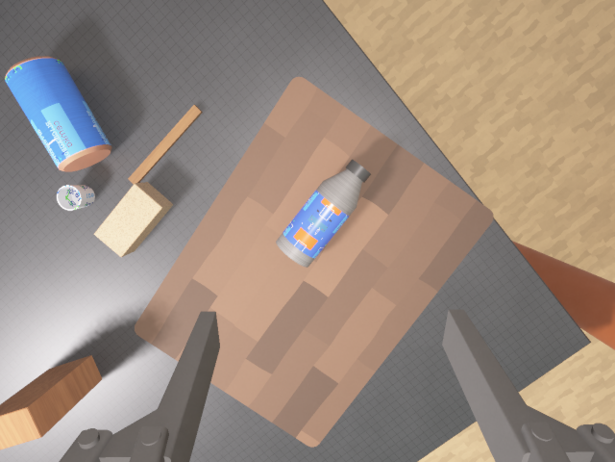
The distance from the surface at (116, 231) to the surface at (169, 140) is 13.3 cm.
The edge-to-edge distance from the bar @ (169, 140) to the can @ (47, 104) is 3.6 cm.
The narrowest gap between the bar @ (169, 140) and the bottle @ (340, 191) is 17.5 cm.
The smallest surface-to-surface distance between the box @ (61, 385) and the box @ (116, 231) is 16.9 cm.
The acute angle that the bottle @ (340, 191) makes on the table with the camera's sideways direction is 52°.
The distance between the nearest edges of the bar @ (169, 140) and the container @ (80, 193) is 5.3 cm.
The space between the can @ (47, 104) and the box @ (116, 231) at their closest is 5.3 cm.
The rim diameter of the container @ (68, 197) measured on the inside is 2.9 cm.
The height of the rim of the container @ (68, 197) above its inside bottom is 2.7 cm.
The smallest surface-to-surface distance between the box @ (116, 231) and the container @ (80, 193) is 3.7 cm.
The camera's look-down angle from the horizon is 80°.
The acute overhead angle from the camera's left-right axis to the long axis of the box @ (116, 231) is 48°.
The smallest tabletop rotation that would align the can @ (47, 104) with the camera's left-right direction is 62°.
